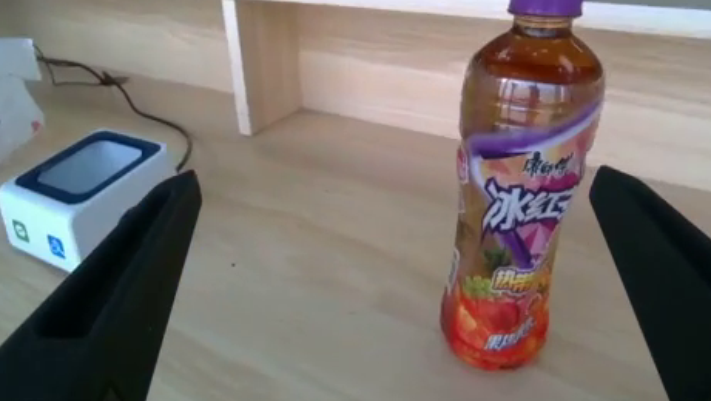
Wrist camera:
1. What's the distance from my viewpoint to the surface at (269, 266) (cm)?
39.0 cm
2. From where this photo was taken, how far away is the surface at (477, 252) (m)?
0.267 m
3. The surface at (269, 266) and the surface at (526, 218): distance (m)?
0.214 m
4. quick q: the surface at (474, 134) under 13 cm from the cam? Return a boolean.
false
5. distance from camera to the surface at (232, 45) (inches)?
22.2 in
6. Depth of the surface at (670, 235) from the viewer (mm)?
97 mm
